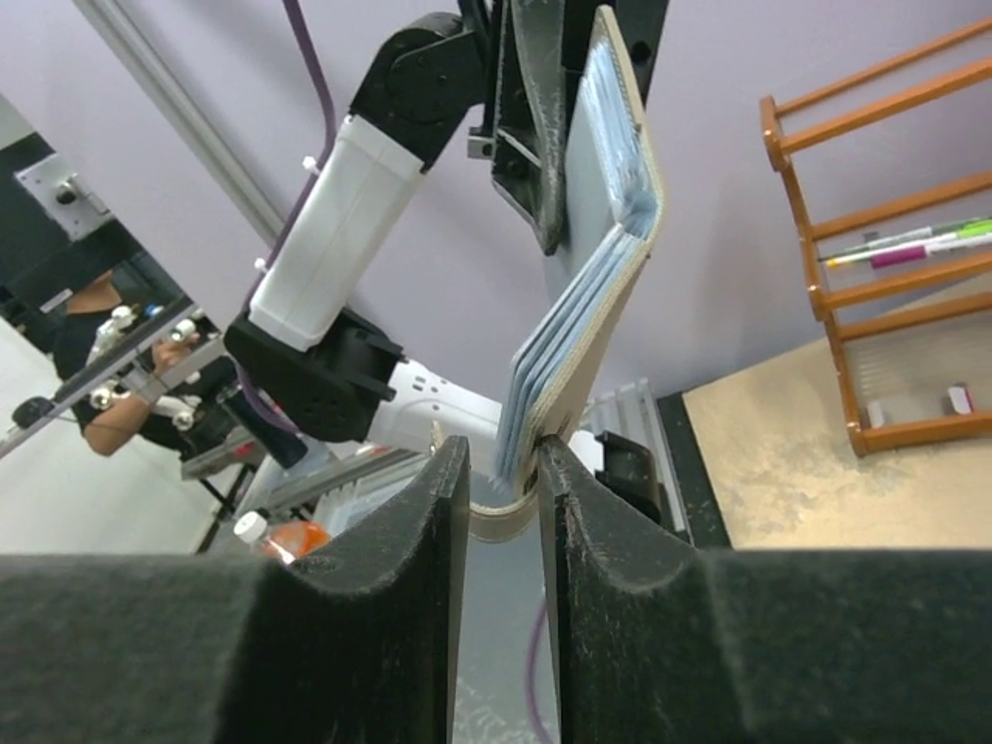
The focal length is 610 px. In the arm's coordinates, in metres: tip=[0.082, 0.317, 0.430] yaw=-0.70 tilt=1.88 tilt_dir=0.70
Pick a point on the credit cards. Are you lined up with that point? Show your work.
Credit cards: pixel (555, 338)
Where the gripper would land, going straight down: (521, 473)
Gap right in the picture: about 0.022 m
Gap up in the picture: about 0.014 m
Picture right, in the arm's axes = (cos(yaw), sin(yaw)) = (cos(-0.70), sin(-0.70)) = (0.765, -0.644)
Picture up, in the arm's axes = (-sin(yaw), cos(yaw)) = (0.644, 0.765)
Move = gap right * picture right + gap up * picture up = 0.022 * (0.765, -0.644) + 0.014 * (0.644, 0.765) = (0.026, -0.003) m
Goal = tip + move = (0.082, 0.317) + (0.026, -0.003) = (0.108, 0.314) m
Length of the move = sqrt(0.026^2 + (-0.003)^2) = 0.026 m
Lined up (within 0.02 m)? 0.026 >= 0.02, so no
